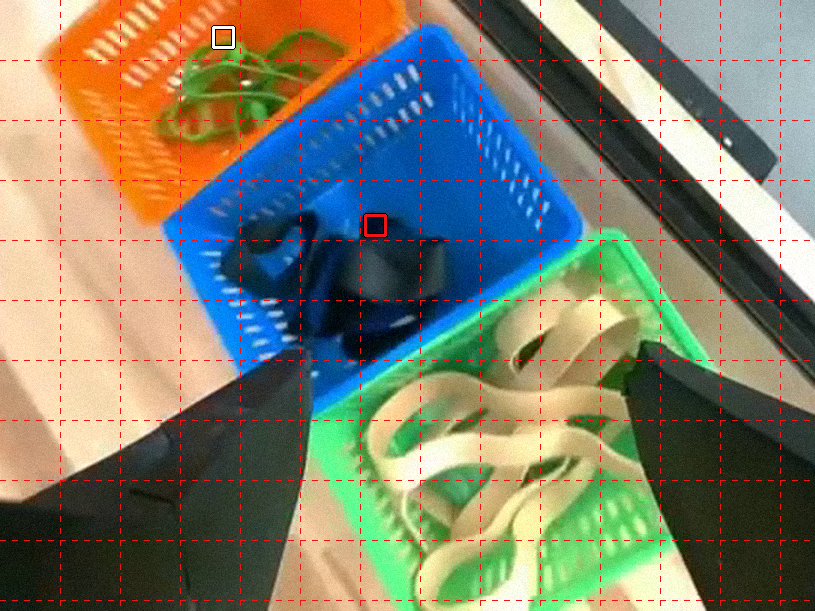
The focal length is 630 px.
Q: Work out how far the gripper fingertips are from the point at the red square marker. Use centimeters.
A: 20.2 centimeters
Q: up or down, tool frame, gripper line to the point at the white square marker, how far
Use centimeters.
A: Up 5.5 centimeters
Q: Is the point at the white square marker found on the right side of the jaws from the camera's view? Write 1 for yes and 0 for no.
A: 0
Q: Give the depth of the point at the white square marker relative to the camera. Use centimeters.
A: 34.5 centimeters
